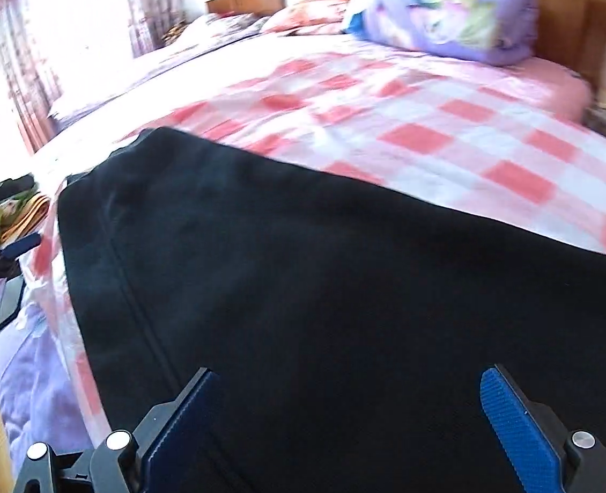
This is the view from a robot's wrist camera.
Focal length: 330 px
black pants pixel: (377, 312)
